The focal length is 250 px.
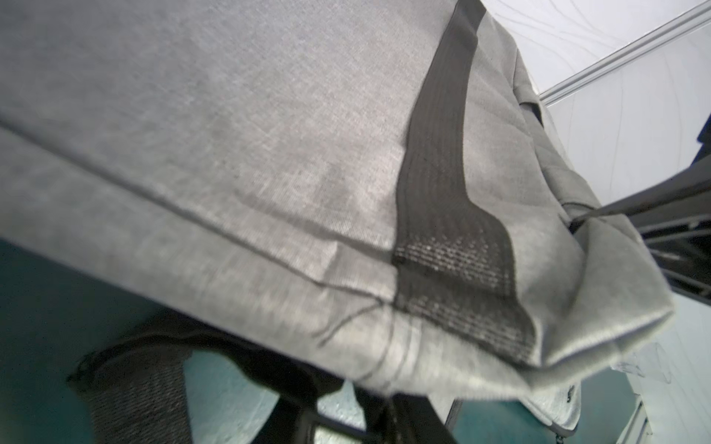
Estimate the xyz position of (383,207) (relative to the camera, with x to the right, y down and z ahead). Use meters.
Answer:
(0.010, -0.003, 0.077)

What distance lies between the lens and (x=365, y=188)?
3.12 inches

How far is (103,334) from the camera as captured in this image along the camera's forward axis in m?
0.115

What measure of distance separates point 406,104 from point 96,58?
0.106 m

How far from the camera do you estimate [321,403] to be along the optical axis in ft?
0.568

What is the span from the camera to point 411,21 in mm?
151

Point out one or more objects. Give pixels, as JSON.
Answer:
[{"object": "bag", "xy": [230, 153]}]

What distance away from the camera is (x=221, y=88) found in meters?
0.076

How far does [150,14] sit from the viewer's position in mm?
73

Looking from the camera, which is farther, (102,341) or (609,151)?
(609,151)

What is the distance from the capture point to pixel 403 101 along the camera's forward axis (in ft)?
0.381

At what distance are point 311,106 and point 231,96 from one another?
2.5 centimetres

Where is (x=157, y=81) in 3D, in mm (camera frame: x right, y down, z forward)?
(-55, -36, 70)

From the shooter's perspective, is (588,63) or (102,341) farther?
(588,63)

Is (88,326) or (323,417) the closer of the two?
(323,417)

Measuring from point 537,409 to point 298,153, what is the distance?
1.190ft

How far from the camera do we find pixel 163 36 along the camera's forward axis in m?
0.074

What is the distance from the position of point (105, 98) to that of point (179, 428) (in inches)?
5.51
